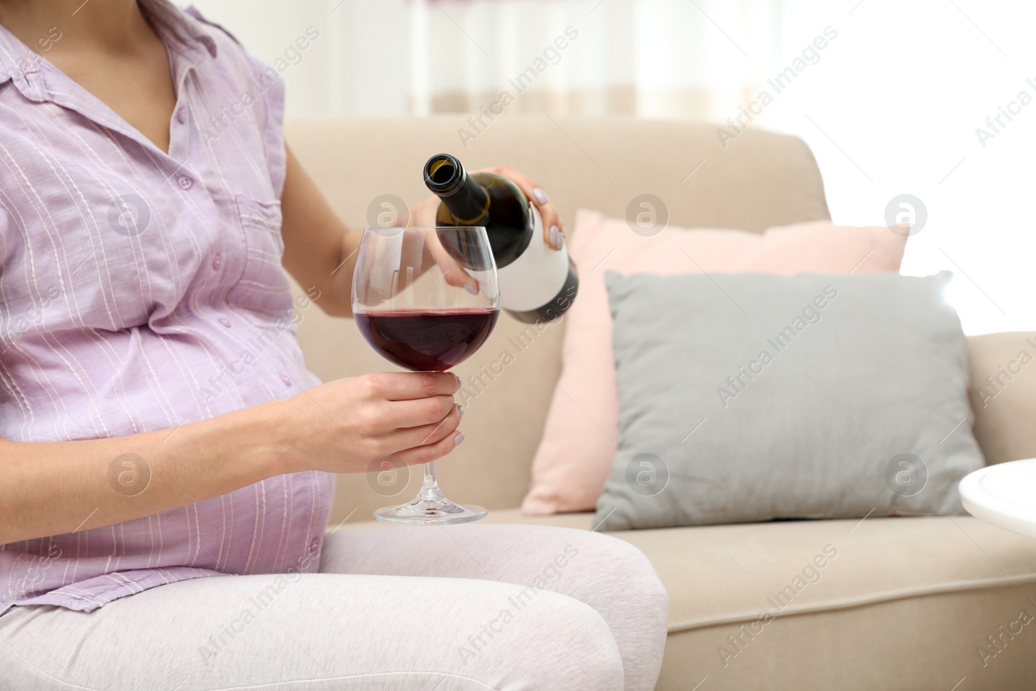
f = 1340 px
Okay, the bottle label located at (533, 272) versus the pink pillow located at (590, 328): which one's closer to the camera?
the bottle label
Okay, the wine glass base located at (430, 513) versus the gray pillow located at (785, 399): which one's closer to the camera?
the wine glass base
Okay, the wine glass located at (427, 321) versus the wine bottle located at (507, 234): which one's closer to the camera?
the wine glass
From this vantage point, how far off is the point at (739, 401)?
147.4 cm
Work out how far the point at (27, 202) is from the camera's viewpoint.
103.3 cm
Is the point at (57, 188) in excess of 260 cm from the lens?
nope
